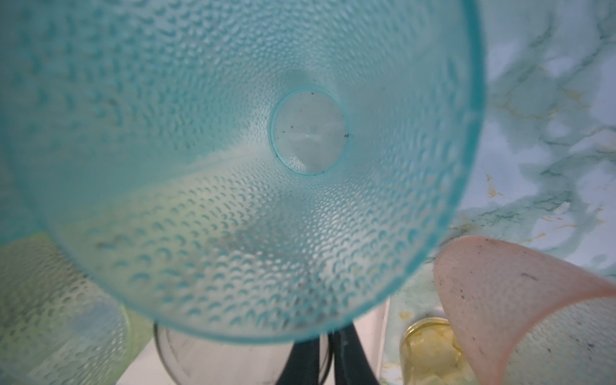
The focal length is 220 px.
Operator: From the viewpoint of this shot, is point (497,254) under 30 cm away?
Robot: yes
